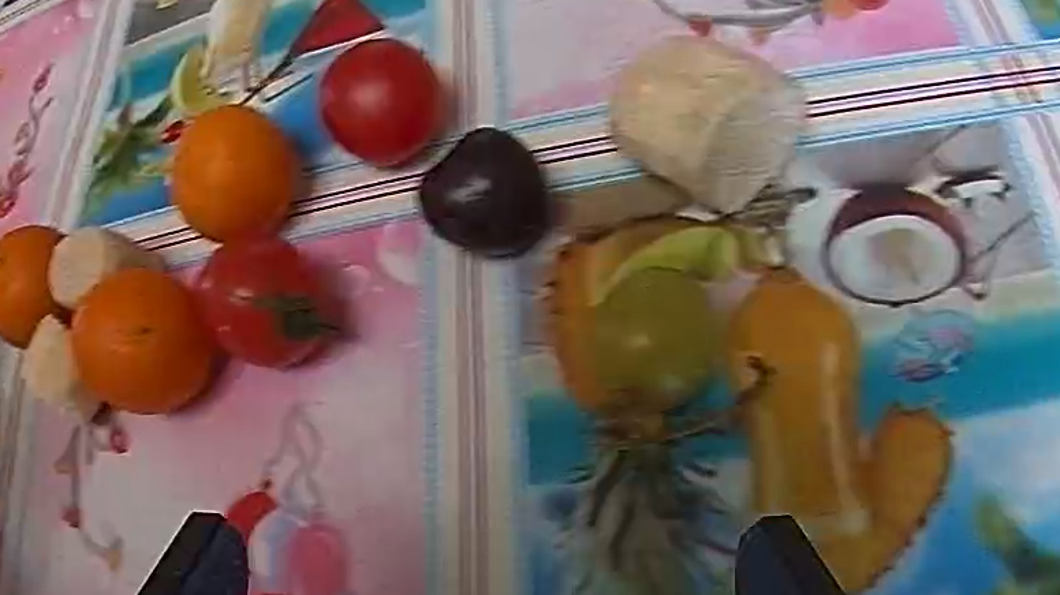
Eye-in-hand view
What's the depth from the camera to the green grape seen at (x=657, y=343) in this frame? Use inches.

6.1 inches.

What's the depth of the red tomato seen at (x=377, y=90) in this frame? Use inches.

7.8 inches.

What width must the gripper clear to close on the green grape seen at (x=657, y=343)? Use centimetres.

2.5 centimetres.

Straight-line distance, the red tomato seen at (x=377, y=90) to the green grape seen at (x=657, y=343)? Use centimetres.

9.4 centimetres.

